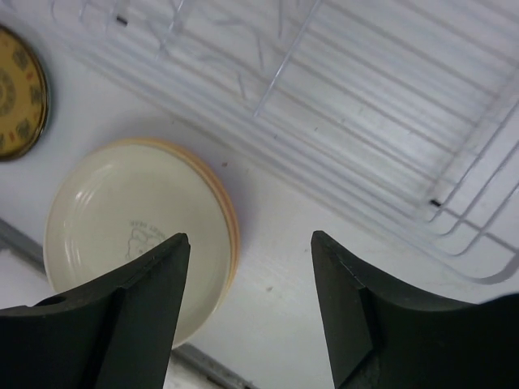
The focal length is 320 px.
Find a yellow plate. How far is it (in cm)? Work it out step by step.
Position in the image: (24, 89)
Endpoints: (24, 41), (24, 153)
Size in pixels = 153 - 41 = 112 px
Physical size ≈ 11.7 cm
Depth = focal length · physical size / size in pixels = 320 · 11.7 / 112 = 33.4 cm
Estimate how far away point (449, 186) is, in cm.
30.4
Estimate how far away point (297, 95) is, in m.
0.310
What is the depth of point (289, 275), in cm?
34.2
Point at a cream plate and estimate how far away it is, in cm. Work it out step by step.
Position in the image: (130, 196)
Endpoints: (56, 195), (228, 277)
Size in pixels = √((228 - 56)² + (277 - 195)²) = 191 px
Physical size ≈ 19.2 cm
Depth = focal length · physical size / size in pixels = 320 · 19.2 / 191 = 32.2 cm
